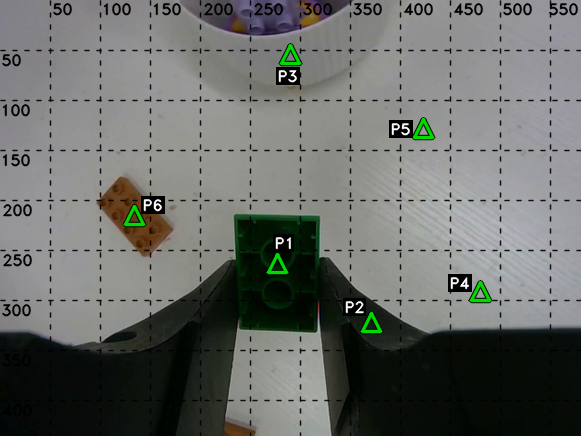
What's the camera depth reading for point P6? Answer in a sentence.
It's 0.291 m away.
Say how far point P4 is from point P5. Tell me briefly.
About 0.125 m.
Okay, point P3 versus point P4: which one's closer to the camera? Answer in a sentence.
The closer one is point P3.
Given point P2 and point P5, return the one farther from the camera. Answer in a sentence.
I'd go with point P5.
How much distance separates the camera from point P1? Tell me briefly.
About 0.135 m.
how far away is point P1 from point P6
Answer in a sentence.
It comes to 0.200 m.
